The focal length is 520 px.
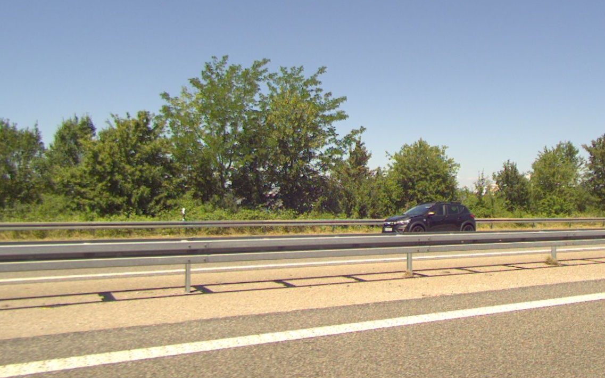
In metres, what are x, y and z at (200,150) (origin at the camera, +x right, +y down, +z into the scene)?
(-5.64, -2.08, 29.94)

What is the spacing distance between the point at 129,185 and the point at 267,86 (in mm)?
10620

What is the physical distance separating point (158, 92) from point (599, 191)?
3820cm

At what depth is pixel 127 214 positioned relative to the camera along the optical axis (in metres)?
27.9

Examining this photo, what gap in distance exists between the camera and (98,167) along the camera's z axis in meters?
27.9

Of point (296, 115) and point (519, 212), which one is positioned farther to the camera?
point (519, 212)

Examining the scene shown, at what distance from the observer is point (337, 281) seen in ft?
27.4

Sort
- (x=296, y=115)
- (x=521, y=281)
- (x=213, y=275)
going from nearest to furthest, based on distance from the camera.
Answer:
1. (x=521, y=281)
2. (x=213, y=275)
3. (x=296, y=115)

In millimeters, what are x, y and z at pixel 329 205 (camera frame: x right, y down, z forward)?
(1800, 1064, 34237)

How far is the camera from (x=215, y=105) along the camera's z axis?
2977 cm

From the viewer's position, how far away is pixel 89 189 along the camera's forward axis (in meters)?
27.8

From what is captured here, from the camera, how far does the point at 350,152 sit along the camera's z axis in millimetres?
40698

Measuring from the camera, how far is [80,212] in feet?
90.3

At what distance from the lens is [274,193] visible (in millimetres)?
32844

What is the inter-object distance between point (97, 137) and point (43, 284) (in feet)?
74.9

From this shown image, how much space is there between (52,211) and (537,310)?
26.8 meters

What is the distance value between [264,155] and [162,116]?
20.4 feet

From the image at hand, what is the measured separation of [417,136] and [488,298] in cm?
3078

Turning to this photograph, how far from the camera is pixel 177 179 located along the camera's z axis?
3120cm

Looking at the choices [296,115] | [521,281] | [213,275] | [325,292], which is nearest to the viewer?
[325,292]

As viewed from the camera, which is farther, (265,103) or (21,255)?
(265,103)

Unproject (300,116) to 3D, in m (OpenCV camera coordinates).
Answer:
(-0.04, -4.36, 33.22)

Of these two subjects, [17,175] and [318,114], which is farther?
[318,114]
